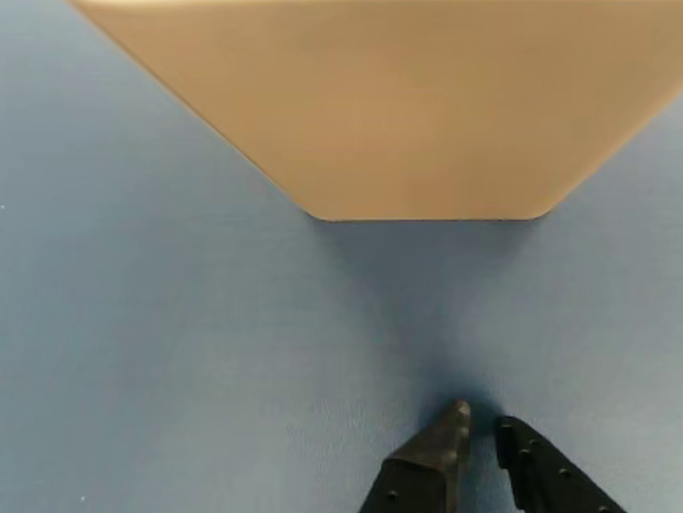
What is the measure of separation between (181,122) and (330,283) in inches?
2.71

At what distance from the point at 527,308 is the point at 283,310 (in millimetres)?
75

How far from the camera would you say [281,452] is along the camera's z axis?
5.45 inches

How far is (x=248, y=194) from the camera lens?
0.141m

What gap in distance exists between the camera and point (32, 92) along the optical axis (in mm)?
155

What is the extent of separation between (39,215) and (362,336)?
109 millimetres

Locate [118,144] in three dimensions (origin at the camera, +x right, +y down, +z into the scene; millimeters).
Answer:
(-68, -35, 149)

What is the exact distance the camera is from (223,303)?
5.56 inches

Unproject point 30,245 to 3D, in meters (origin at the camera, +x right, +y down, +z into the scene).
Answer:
(-0.096, -0.003, 0.154)

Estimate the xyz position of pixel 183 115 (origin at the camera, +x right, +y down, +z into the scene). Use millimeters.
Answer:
(-48, -44, 145)

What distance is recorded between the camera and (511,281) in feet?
0.411

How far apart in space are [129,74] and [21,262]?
0.223ft

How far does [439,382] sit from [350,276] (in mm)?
42

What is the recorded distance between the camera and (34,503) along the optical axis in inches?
6.02

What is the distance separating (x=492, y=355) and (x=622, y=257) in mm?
50

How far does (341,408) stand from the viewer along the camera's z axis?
13.5cm

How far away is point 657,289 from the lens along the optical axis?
0.117m

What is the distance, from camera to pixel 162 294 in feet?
0.475
